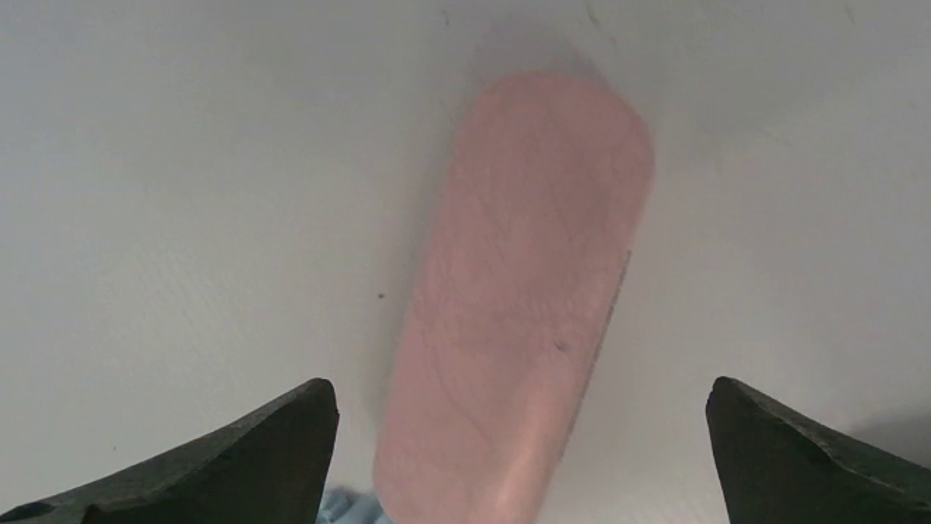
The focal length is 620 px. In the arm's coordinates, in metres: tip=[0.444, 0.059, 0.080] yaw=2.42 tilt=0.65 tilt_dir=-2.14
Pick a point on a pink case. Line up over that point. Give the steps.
Pink case: at (551, 168)
Spot straight below the gripper: (537, 344)
Gap right in the picture ≈ 0.002 m
Gap up in the picture ≈ 0.052 m
Picture right, in the arm's axes = (cos(yaw), sin(yaw)) = (cos(2.42), sin(2.42)) = (-0.751, 0.661)
Picture up, in the arm's axes = (-sin(yaw), cos(yaw)) = (-0.661, -0.751)
Move = gap right × picture right + gap up × picture up = 0.002 × (-0.751, 0.661) + 0.052 × (-0.661, -0.751) = (-0.036, -0.038) m
Goal = tip + move = (0.444, 0.059) + (-0.036, -0.038) = (0.408, 0.021) m
Length of the move = √((-0.036)² + (-0.038)²) = 0.052 m
Lined up already (within 0.02 m)? 0.052 ≥ 0.02, so no
